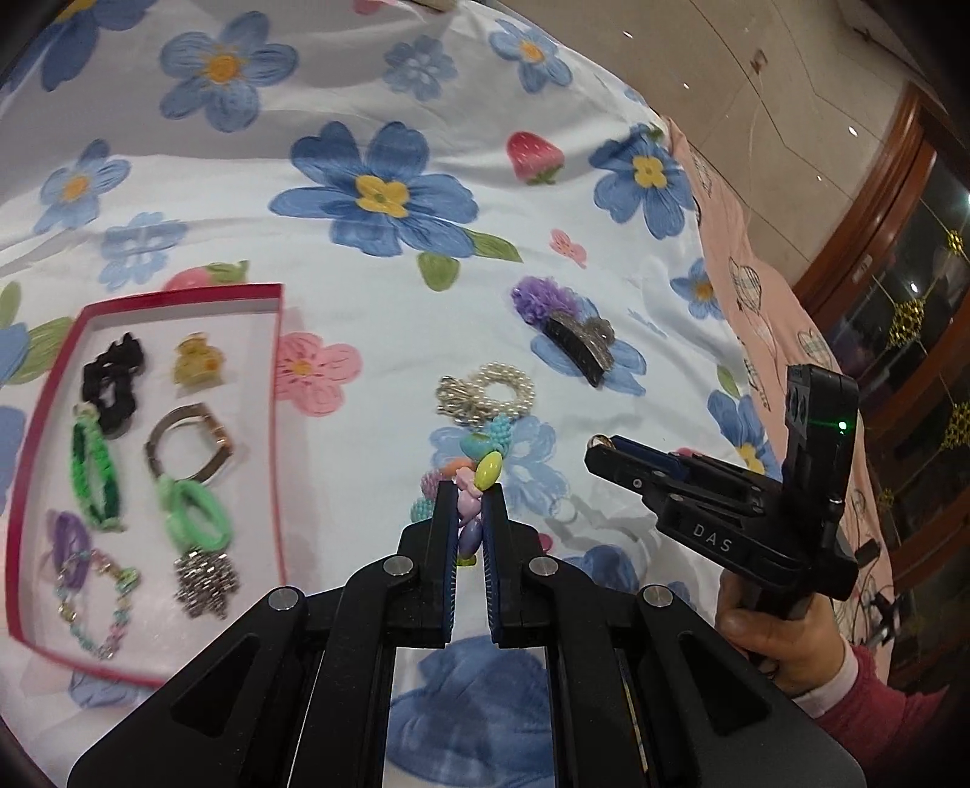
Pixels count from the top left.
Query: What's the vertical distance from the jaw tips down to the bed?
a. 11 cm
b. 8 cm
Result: a
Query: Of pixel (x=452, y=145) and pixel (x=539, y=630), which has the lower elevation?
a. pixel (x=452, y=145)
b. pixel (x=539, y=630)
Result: a
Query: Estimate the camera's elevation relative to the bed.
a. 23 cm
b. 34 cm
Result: a
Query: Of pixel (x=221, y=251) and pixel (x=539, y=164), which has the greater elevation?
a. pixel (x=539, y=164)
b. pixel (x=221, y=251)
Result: a
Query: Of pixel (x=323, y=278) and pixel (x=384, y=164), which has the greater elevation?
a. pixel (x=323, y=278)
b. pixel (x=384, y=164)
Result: b
